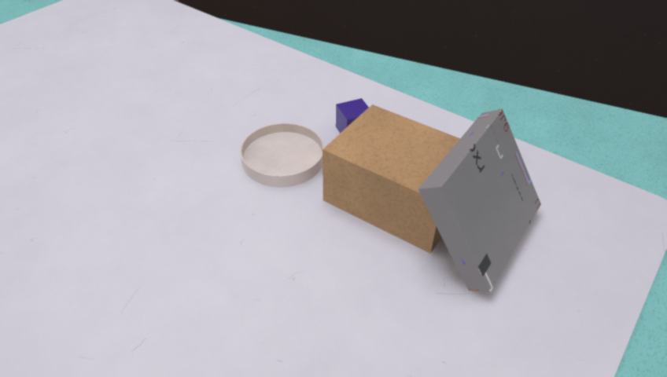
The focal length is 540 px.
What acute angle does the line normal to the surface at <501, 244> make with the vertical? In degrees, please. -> 56 deg
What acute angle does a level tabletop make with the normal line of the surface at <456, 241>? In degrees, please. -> 0 deg
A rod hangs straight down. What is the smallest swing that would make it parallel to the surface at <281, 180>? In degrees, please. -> 1 deg
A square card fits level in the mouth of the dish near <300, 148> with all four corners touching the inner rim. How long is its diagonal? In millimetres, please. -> 60 millimeters
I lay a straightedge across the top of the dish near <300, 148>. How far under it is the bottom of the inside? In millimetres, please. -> 8 millimeters
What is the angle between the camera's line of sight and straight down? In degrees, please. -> 46 deg
